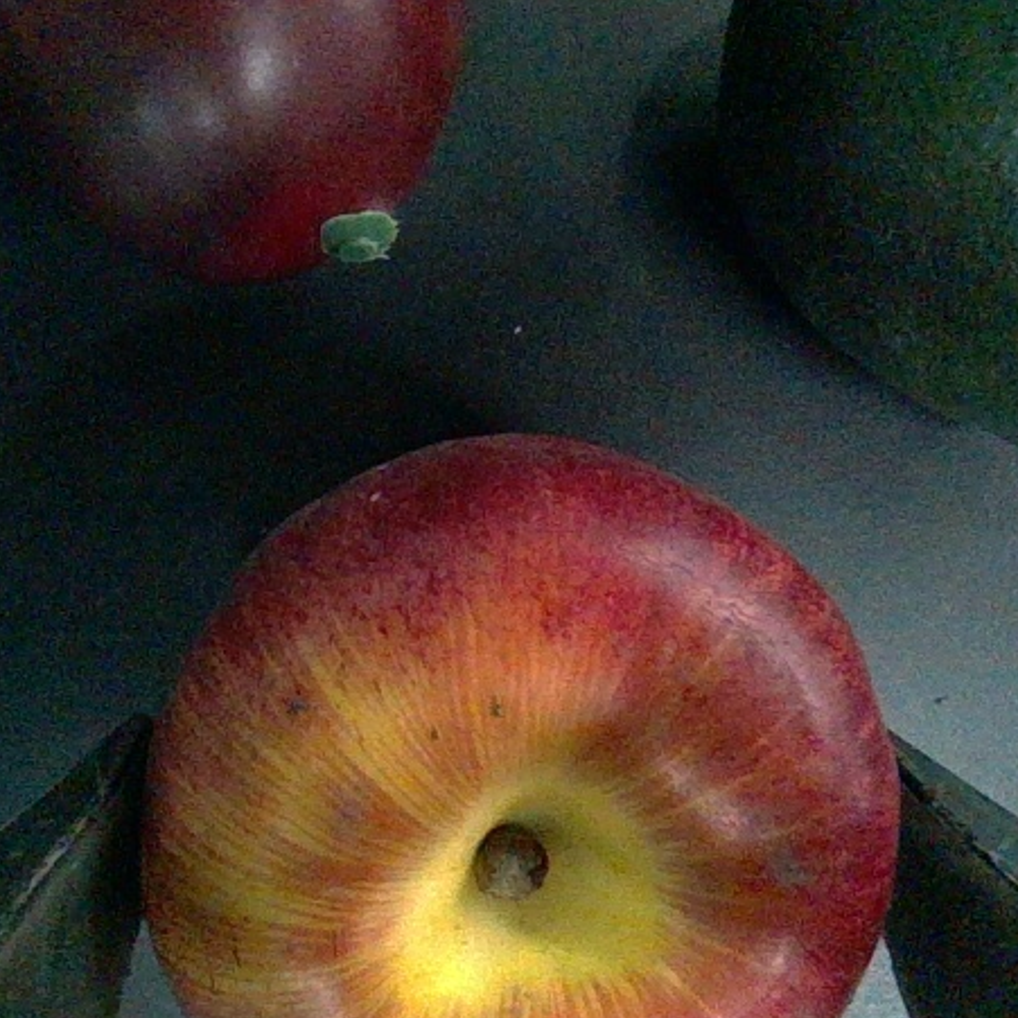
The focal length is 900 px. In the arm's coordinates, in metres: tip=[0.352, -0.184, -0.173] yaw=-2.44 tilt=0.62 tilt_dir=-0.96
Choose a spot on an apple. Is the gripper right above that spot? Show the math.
Apple: pixel (527, 788)
Where the gripper would land: (500, 751)
Gap right in the picture ~ -0.001 m
Gap up in the picture ~ 0.000 m
Picture right, in the arm's axes = (cos(yaw), sin(yaw)) = (cos(-2.44), sin(-2.44)) = (-0.764, -0.645)
Picture up, in the arm's axes = (-sin(yaw), cos(yaw)) = (0.645, -0.764)
Move = gap right * picture right + gap up * picture up = -0.001 * (-0.764, -0.645) + 0.000 * (0.645, -0.764) = (0.001, 0.001) m
Target = tip + move = (0.352, -0.184) + (0.001, 0.001) = (0.353, -0.183) m
Length of the move = sqrt(0.001**2 + 0.001**2) = 0.001 m
Lined up (within 0.02 m)? 0.001 < 0.02, so yes
